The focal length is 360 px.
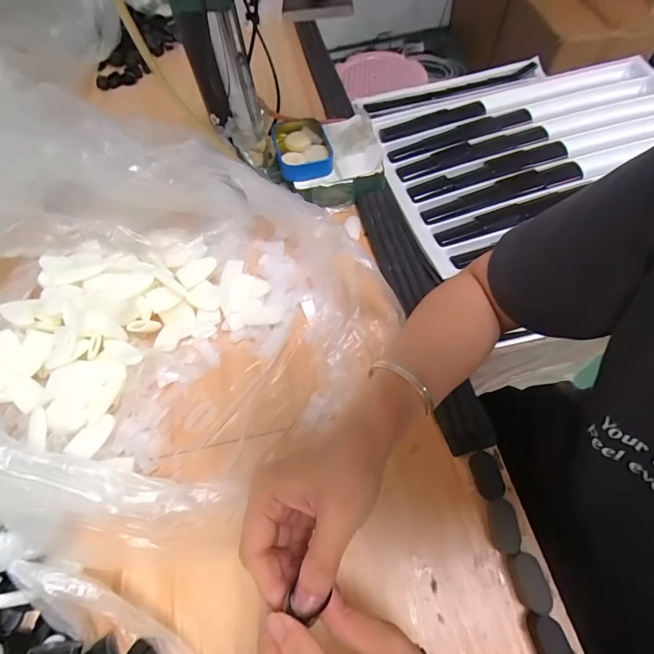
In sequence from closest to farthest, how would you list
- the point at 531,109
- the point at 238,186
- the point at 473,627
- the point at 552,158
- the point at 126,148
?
the point at 473,627 → the point at 126,148 → the point at 238,186 → the point at 552,158 → the point at 531,109

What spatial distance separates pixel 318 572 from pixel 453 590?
154mm

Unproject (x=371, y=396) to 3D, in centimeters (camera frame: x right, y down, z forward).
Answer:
(3.2, 4.9, 25.4)

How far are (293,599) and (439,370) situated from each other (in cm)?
20.9

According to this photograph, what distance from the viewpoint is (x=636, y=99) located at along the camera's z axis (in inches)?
24.74

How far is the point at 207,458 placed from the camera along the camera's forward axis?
343 mm

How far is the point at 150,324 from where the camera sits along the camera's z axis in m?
0.390

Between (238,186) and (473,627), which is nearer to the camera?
(473,627)

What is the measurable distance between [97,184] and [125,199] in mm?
26

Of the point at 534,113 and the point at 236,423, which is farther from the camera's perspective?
the point at 534,113

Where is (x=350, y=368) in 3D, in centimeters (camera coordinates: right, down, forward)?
(2.4, 4.1, 36.0)

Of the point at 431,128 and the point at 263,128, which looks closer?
the point at 263,128

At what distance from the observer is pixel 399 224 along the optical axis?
468 mm

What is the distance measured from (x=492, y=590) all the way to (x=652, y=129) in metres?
0.727

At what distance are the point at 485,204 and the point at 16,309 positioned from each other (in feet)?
1.891

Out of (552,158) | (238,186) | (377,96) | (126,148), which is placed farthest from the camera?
(377,96)

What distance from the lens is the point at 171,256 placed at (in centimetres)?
41.3

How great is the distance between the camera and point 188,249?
0.410 meters

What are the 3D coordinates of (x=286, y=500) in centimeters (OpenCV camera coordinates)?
(-2.3, 10.0, 20.8)

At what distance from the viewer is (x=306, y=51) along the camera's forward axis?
628 millimetres

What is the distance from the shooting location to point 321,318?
0.398 metres

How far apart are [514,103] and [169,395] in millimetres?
694

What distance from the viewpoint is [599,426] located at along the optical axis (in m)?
0.251
